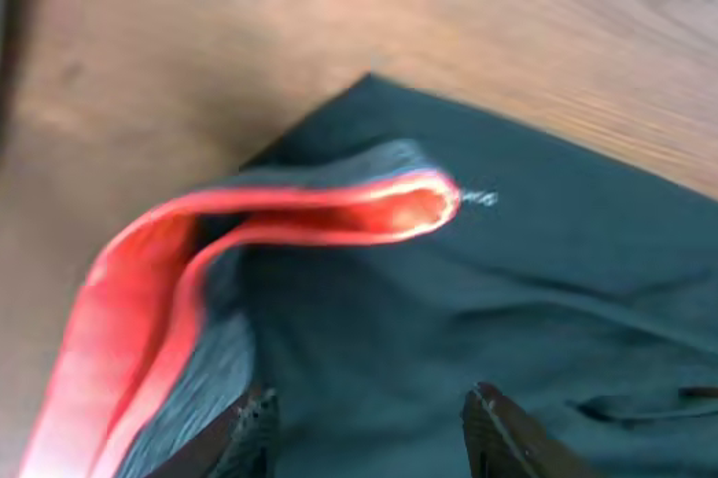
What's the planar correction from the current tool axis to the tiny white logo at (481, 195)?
It's 68 mm to the right and 23 mm down in the gripper's frame.
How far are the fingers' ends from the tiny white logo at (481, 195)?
Estimated at 212 mm.
